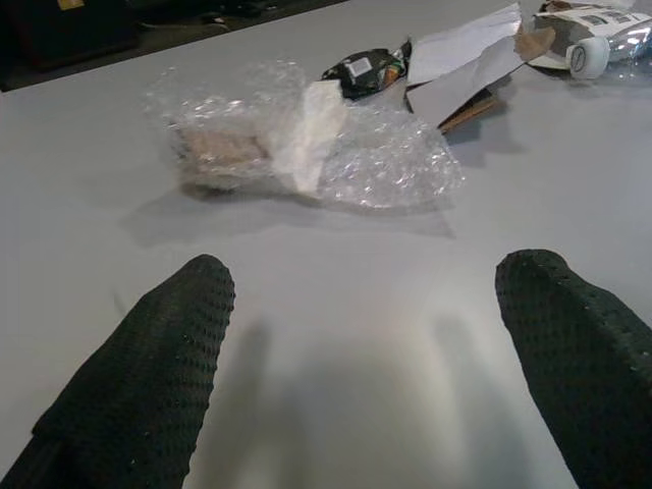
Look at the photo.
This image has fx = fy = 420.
(1) the depth at pixel [457, 259] in cm?
Solution: 19.1 centimetres.
(2) Of the crumpled bubble-wrap bag at pixel [294, 144] and pixel [77, 473], which one is farther from the camera?
Solution: The crumpled bubble-wrap bag at pixel [294, 144].
(3) Does pixel [104, 361] fall at a range of less than 2.7 centimetres from the camera?
Solution: No.
